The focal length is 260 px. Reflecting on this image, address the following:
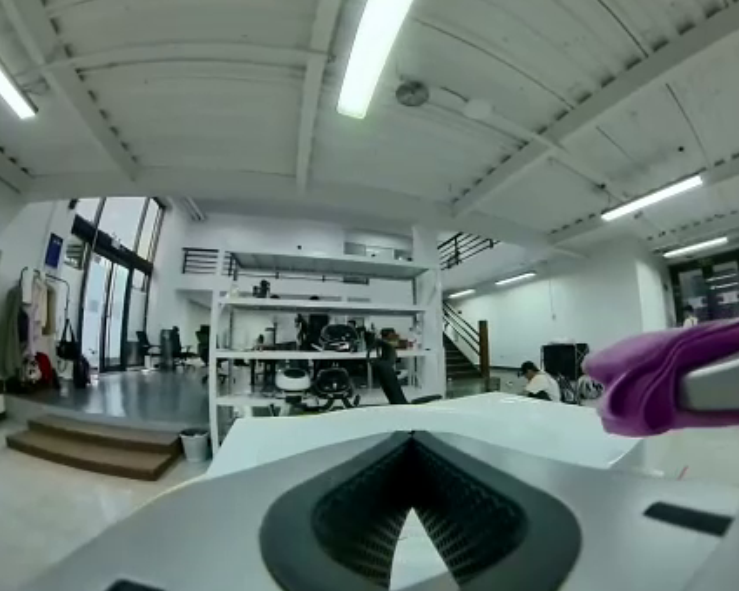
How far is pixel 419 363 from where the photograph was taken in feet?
9.063

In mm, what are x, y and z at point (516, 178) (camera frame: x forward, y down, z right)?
(2285, -1205, 1451)

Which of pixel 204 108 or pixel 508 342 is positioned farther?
pixel 508 342

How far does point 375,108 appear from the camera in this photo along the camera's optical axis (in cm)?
185.1

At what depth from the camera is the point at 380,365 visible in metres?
1.469

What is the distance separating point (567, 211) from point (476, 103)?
103.42 inches

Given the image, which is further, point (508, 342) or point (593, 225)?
point (508, 342)

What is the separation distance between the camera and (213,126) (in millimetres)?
1980

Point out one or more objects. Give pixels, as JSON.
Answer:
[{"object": "cloth", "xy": [670, 372]}]

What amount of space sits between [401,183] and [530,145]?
1435mm

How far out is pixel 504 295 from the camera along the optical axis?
5.468 meters

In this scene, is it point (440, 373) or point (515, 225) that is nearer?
point (440, 373)

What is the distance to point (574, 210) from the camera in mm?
2915

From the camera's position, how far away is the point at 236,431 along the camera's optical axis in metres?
0.271

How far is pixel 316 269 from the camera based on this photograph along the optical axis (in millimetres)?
2698

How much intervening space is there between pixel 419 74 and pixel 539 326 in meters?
5.042

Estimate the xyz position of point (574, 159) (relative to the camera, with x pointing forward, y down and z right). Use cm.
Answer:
(182.5, -128.0, 181.8)

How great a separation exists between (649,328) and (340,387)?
17.277 feet
